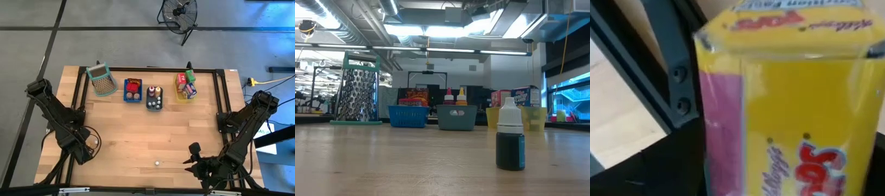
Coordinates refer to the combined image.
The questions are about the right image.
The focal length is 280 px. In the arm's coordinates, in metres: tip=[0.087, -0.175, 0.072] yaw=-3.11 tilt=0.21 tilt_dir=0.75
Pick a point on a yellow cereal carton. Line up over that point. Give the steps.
Yellow cereal carton: at (795, 97)
Spot straight below the gripper: (772, 131)
Gap right in the image: about 0.007 m
Gap up in the image: about 0.039 m
Image right, in the arm's axes = (cos(yaw), sin(yaw)) = (cos(-3.11), sin(-3.11)) = (-1.000, -0.032)
Image up, in the arm's axes = (-sin(yaw), cos(yaw)) = (0.032, -1.000)
Move = gap right * image right + gap up * image up = 0.007 * (-1.000, -0.032) + 0.039 * (0.032, -1.000) = (-0.006, -0.039) m
Goal = tip + move = (0.087, -0.175) + (-0.006, -0.039) = (0.081, -0.214) m
Distance to move = sqrt((-0.006)^2 + (-0.039)^2) = 0.039 m
Already lined up (within 0.02 m)? 0.039 >= 0.02, so no
